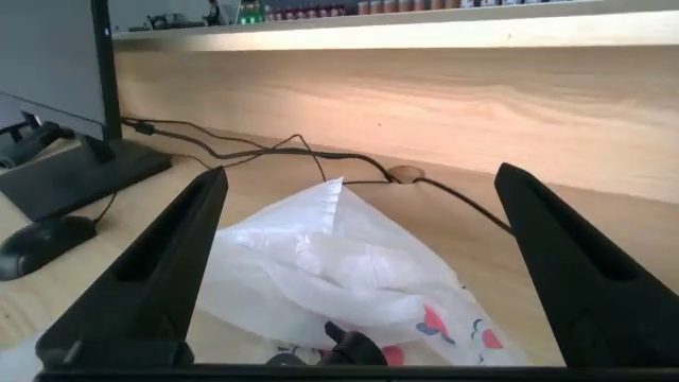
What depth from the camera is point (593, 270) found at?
82 mm

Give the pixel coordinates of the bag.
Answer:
(340,265)

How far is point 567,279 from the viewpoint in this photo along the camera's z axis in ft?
0.292

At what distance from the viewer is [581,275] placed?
0.084 m

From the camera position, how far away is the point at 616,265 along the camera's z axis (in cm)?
8.1

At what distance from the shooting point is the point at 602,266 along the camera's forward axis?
0.275ft

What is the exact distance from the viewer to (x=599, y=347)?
7.7cm
